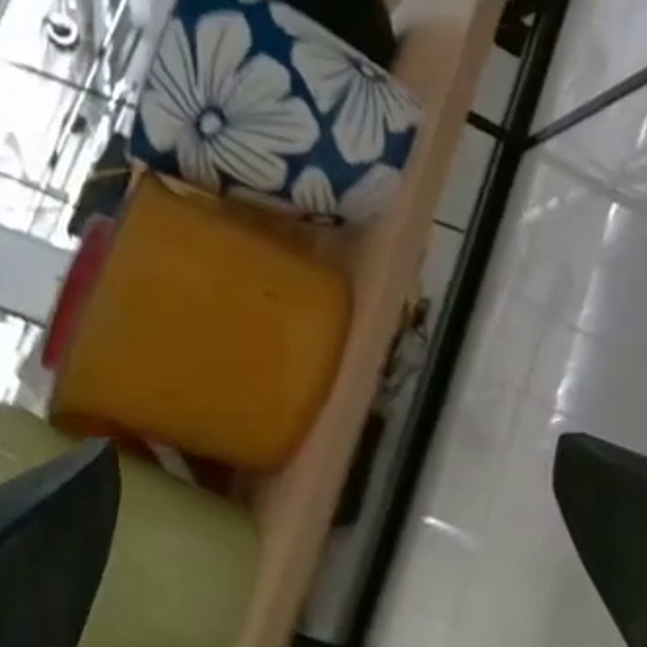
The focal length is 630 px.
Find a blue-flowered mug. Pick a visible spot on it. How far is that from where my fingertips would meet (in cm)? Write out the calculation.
Where the fingertips would meet: pixel (338, 467), depth ≈ 11.0 cm
Blue-flowered mug: pixel (277, 119), depth ≈ 23.5 cm
Forward = object depth - fingertip depth = 23.5 - 11.0 = 12.5 cm
Right of the fingertips ≈ -1.1 cm
Down from the fingertips ≈ -10.8 cm
Total distance = √(forward² + right² + down²) = √(12.5² + (-1.1)² + (-10.8)²) = 16.6 cm
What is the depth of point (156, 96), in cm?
22.9
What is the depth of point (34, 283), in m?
2.769
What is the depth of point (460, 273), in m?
0.491
